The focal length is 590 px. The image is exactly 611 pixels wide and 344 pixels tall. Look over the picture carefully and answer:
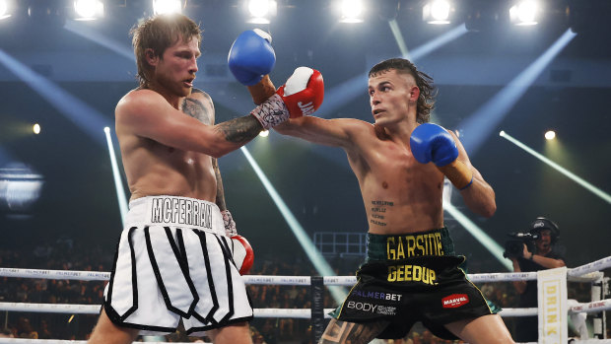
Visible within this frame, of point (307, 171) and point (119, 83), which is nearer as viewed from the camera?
point (119, 83)

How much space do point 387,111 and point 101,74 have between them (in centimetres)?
881

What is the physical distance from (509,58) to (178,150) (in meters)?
9.23

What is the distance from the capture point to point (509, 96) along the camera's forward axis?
1039cm

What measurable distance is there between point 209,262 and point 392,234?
80 centimetres

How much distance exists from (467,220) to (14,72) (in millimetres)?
8999

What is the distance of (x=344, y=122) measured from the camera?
2451mm

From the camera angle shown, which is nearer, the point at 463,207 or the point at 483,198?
the point at 483,198

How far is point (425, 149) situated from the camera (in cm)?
210

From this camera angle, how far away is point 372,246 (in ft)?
7.72

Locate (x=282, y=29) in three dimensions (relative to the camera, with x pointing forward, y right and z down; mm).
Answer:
(9047, -355, -2191)

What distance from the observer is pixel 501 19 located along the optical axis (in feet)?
25.7

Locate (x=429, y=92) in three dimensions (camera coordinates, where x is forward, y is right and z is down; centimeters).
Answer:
(273, 57, -37)

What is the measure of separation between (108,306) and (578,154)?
1166 cm

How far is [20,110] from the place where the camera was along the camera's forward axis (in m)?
10.6

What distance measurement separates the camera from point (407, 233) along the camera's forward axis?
2.31 m

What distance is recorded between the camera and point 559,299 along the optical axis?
10.8 feet

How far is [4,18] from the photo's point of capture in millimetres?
7648

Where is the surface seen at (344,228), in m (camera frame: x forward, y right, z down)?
(12.89, 0.85, 1.23)

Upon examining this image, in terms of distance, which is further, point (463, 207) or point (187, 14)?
point (463, 207)

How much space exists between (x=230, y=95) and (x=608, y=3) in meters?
6.16

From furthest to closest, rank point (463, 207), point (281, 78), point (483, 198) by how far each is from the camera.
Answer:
point (463, 207) → point (281, 78) → point (483, 198)

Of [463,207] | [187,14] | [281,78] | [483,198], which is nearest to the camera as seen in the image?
[483,198]
